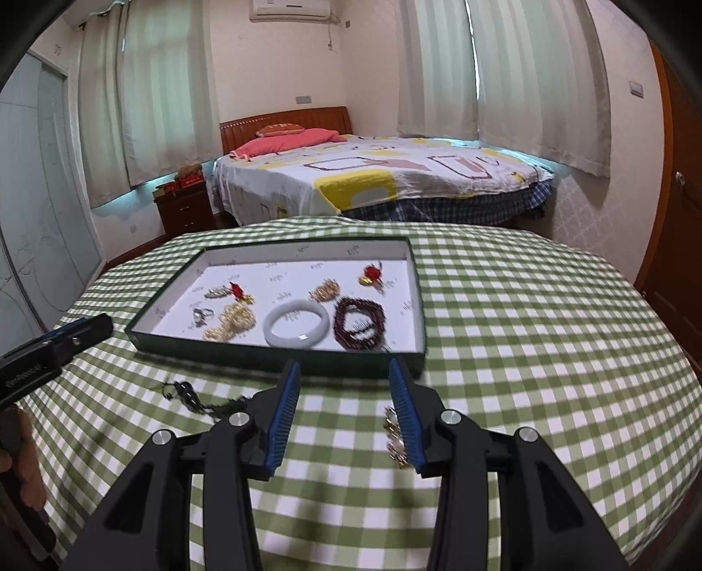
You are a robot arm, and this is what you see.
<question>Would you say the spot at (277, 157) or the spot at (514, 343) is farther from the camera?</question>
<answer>the spot at (277, 157)</answer>
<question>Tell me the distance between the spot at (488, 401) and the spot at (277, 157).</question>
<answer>~61.7 in</answer>
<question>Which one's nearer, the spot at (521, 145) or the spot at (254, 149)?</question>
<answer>It's the spot at (521, 145).</answer>
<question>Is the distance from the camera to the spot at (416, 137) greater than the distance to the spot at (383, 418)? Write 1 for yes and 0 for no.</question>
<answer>1</answer>
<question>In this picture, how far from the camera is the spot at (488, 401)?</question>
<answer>Roughly 7.2 in.</answer>
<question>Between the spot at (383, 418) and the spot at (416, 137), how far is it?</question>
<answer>It's about 86.2 in.</answer>
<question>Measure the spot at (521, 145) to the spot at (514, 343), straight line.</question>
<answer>Around 60.7 in.</answer>
